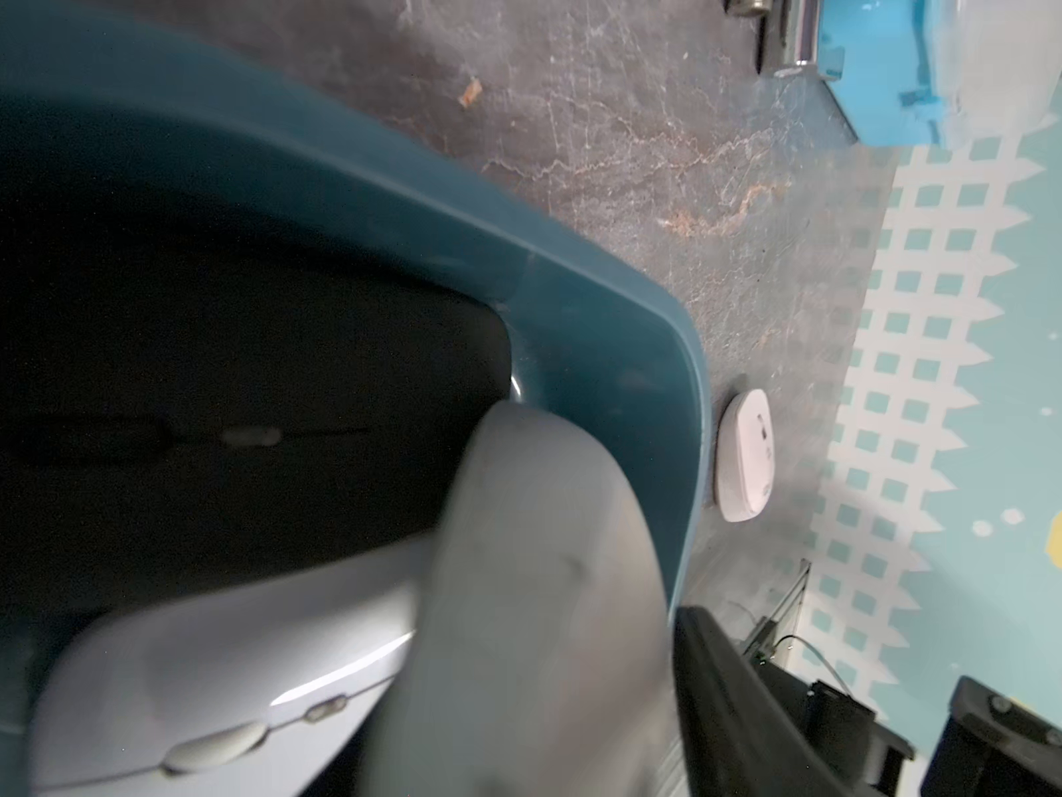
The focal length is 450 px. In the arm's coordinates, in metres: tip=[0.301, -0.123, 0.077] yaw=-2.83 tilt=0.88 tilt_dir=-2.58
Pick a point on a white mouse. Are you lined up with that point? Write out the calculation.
White mouse: at (747, 443)
Where the gripper would land, going straight down: (565, 638)
Error right in the picture ~ 0.239 m
Error up in the picture ~ -0.044 m (measured parallel to the ground, though from here the point appears above the landing spot)
Picture right, in the arm's axes = (cos(yaw), sin(yaw)) = (cos(-2.83), sin(-2.83)) = (-0.952, -0.307)
Picture up, in the arm's axes = (-sin(yaw), cos(yaw)) = (0.307, -0.952)
Move = error right * picture right + error up * picture up = 0.239 * (-0.952, -0.307) + (-0.044) * (0.307, -0.952) = (-0.241, -0.031) m
Target = tip + move = (0.301, -0.123) + (-0.241, -0.031) = (0.060, -0.154) m
Distance to move = sqrt((-0.241)**2 + (-0.031)**2) = 0.243 m
Lined up (within 0.02 m)? 0.243 >= 0.02, so no
